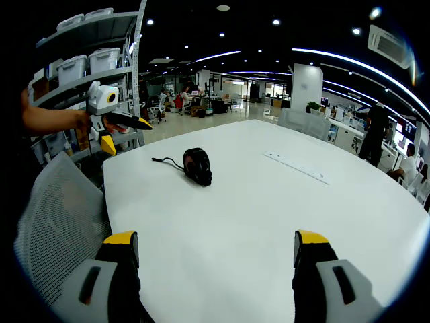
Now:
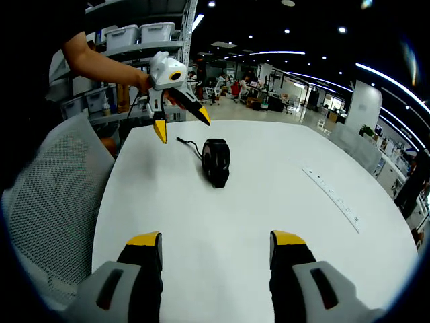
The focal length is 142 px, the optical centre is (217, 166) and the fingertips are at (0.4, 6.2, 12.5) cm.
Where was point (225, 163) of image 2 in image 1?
[207, 164]
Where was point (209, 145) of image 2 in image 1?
[189, 154]
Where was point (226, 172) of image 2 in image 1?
[209, 172]
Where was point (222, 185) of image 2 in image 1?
[209, 183]
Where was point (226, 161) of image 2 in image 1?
[207, 163]
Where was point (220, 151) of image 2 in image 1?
[201, 157]
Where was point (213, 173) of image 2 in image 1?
[199, 176]
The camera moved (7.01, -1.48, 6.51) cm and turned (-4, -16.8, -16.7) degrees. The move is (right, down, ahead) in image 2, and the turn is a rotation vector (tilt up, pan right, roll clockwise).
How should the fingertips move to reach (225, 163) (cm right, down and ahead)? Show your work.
In image 1: (207, 164)
Lens distortion: small
Without the rotation = (207, 164) rotated by (4, 16.8, 16.7) degrees = (251, 157)
Disparity in x = 251 - 225 = 26 px
Pixels from centre = 251 - 217 = 34 px
Depth = (focal length * move right - pixels from centre * move ahead) / disparity = (142 * 7.01 - 34 * 6.51) / 26 = (995.42 - 221.34) / 26 = 774.08 / 26 = 29.8 cm
Right of the camera = (x - centre x) * depth / focal length = (225 - 217) * 29.8 / 142 = 1.7 cm
Down from the camera = (y - centre y) * depth / focal length = (163 - 166) * 29.8 / 142 = -0.6 cm
From the fingertips = (right, down, depth) - fingertips = (1.7, -0.6, 29.8) - (0.4, 6.2, 12.5) = (1.3, -6.8, 17.3) cm
Between the fingers? no
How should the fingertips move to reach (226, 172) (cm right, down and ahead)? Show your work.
In image 1: (209, 172)
Lens distortion: small
Without the rotation = (209, 172) rotated by (4, 16.8, 16.7) degrees = (251, 166)
Disparity in x = 251 - 226 = 25 px
Pixels from centre = 251 - 217 = 34 px
Depth = (focal length * move right - pixels from centre * move ahead) / disparity = (142 * 7.01 - 34 * 6.51) / 25 = (995.42 - 221.34) / 25 = 774.08 / 25 = 31.0 cm
Right of the camera = (x - centre x) * depth / focal length = (226 - 217) * 31.0 / 142 = 2.0 cm
Down from the camera = (y - centre y) * depth / focal length = (172 - 166) * 31.0 / 142 = 1.3 cm
From the fingertips = (right, down, depth) - fingertips = (2.0, 1.3, 31.0) - (0.4, 6.2, 12.5) = (1.6, -4.9, 18.5) cm
Between the fingers? no
